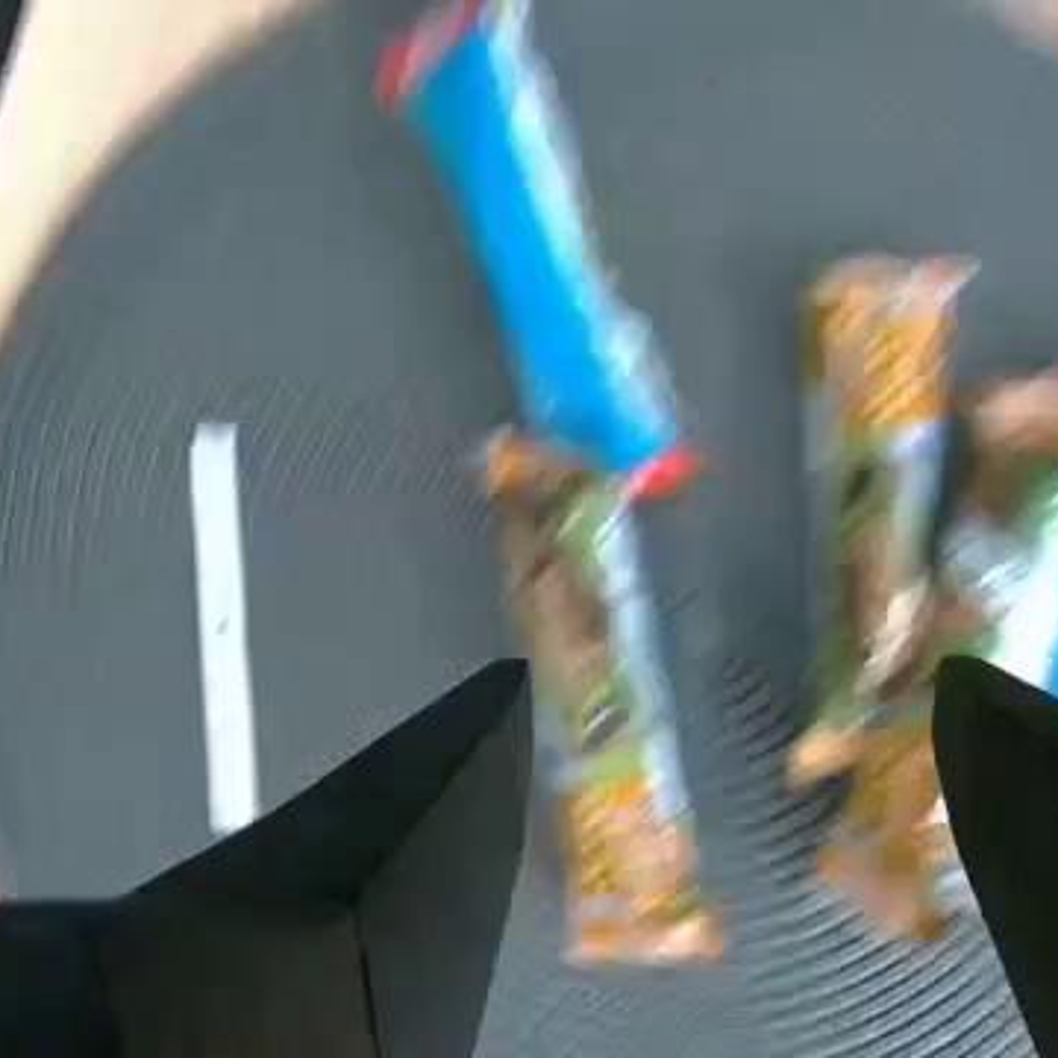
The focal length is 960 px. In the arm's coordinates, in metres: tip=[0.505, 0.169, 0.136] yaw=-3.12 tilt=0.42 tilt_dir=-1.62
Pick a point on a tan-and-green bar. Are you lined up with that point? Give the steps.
Tan-and-green bar: pixel (606, 721)
Spot straight below the gripper: (667, 632)
Gap right in the image ≈ -0.015 m
Gap up in the image ≈ -0.019 m
Image right, in the arm's axes = (cos(yaw), sin(yaw)) = (cos(-3.12), sin(-3.12)) = (-1.000, -0.022)
Image up, in the arm's axes = (-sin(yaw), cos(yaw)) = (0.022, -1.000)
Move = gap right × image right + gap up × image up = -0.015 × (-1.000, -0.022) + (-0.019) × (0.022, -1.000) = (0.015, 0.019) m
Target = tip + move = (0.505, 0.169) + (0.015, 0.019) = (0.520, 0.188) m
Length of the move = √(0.015² + 0.019²) = 0.024 m
Lined up (within 0.02 m)? 0.024 ≥ 0.02, so no
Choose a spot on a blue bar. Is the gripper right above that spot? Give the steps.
Blue bar: pixel (542, 265)
Spot straight below the gripper: (667, 632)
Gap right in the image ≈ -0.030 m
Gap up in the image ≈ 0.085 m
Image right, in the arm's axes = (cos(yaw), sin(yaw)) = (cos(-3.12), sin(-3.12)) = (-1.000, -0.022)
Image up, in the arm's axes = (-sin(yaw), cos(yaw)) = (0.022, -1.000)
Move = gap right × image right + gap up × image up = -0.030 × (-1.000, -0.022) + 0.085 × (0.022, -1.000) = (0.032, -0.084) m
Target = tip + move = (0.505, 0.169) + (0.032, -0.084) = (0.537, 0.085) m
Length of the move = √(0.032² + (-0.084)²) = 0.090 m
Lined up (within 0.02 m)? 0.090 ≥ 0.02, so no
